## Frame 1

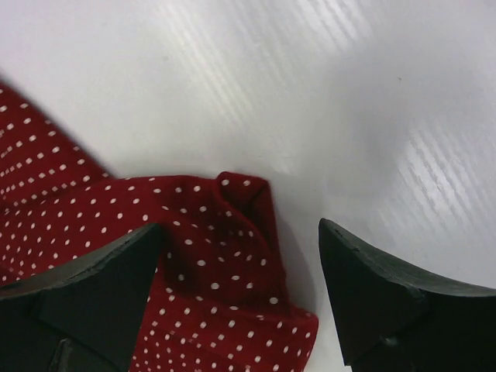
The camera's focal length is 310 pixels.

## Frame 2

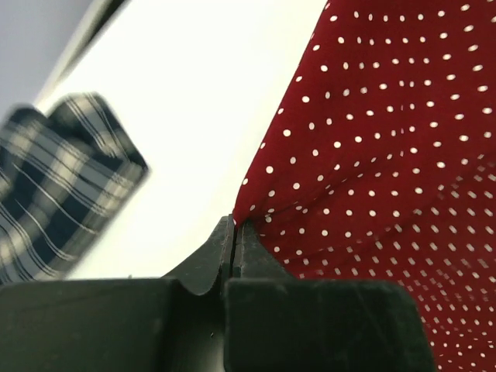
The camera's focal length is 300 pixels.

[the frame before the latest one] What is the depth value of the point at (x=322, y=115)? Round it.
approx. 15cm

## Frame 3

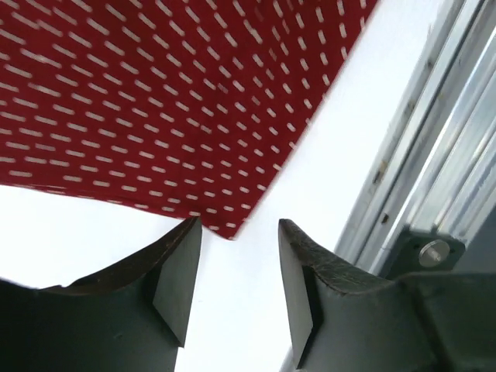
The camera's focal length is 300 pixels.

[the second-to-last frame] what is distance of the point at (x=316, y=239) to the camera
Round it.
approx. 16cm

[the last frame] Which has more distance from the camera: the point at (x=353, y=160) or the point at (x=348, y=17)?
the point at (x=353, y=160)

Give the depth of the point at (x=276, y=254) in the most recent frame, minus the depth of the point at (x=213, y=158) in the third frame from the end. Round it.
9cm

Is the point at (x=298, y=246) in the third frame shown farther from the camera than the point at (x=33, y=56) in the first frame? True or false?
false

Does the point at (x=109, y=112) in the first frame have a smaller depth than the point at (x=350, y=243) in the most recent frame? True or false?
true

